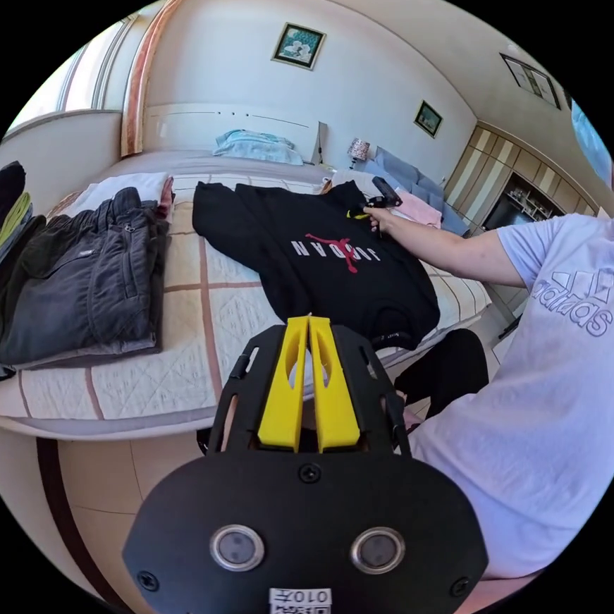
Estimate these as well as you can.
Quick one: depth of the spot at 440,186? Roughly 2991 millimetres
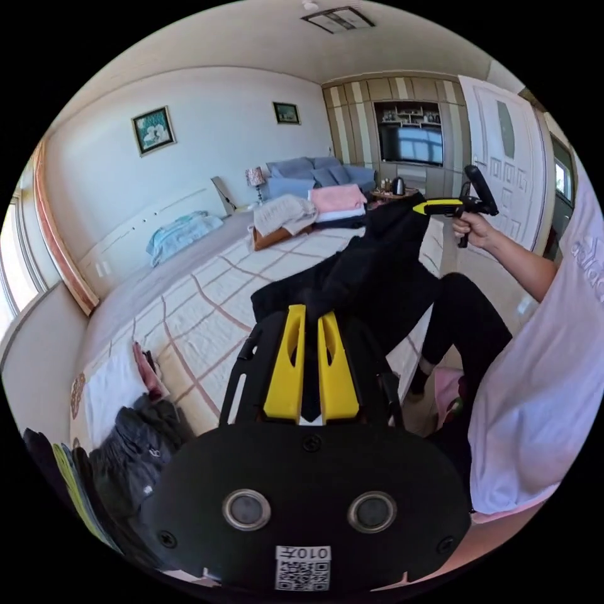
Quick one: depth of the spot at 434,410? Roughly 620 millimetres
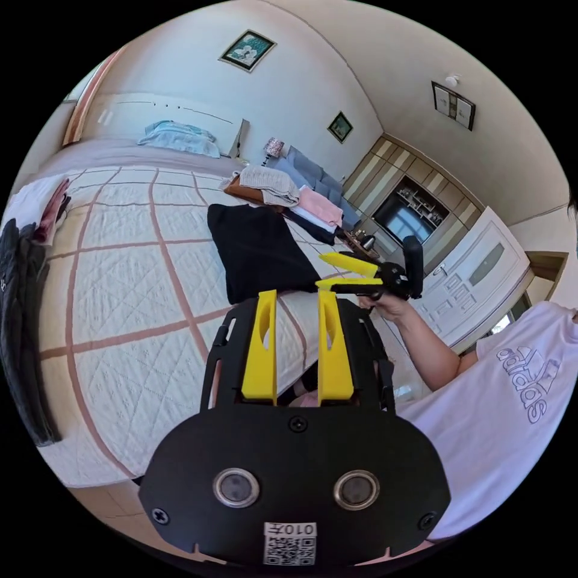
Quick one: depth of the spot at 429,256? Roughly 2843 millimetres
